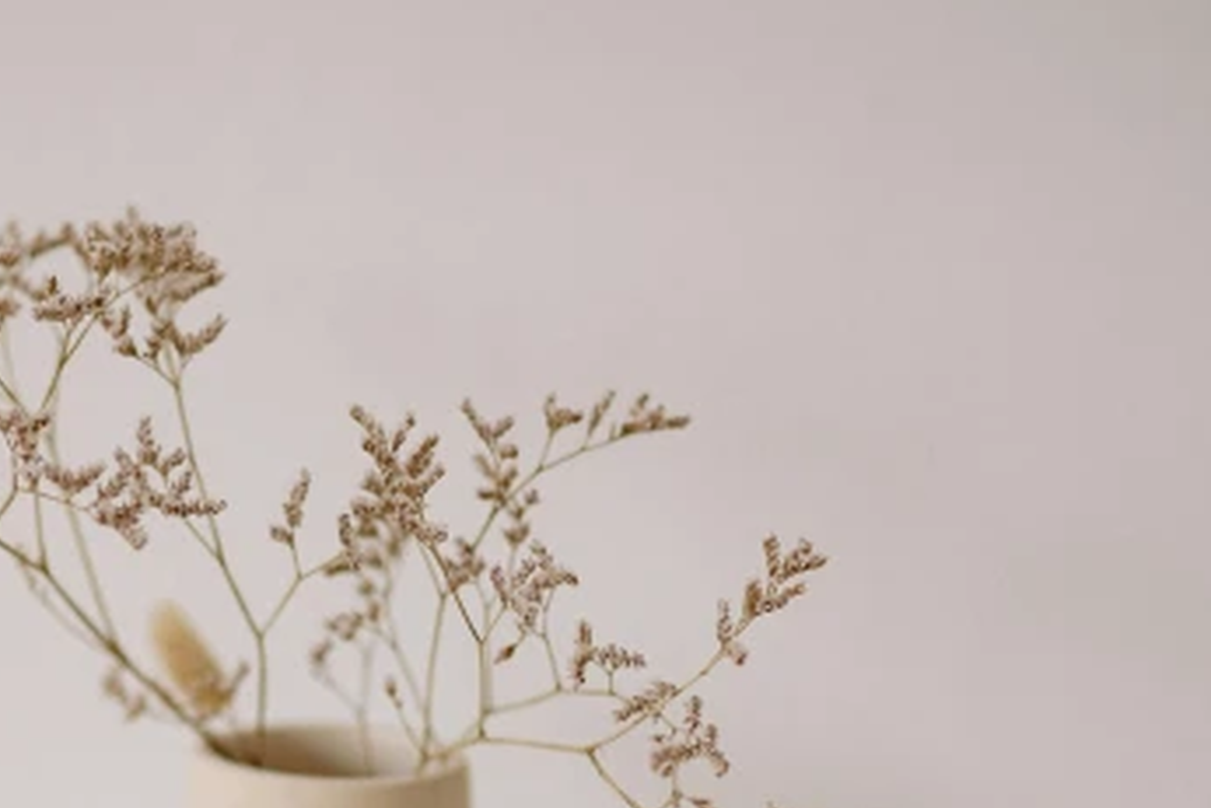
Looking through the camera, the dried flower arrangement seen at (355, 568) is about one thousand sixty-nine millimetres away.
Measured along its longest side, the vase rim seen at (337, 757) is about seventy-eight millimetres.
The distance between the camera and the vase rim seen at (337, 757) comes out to one thousand one hundred thirty-six millimetres.
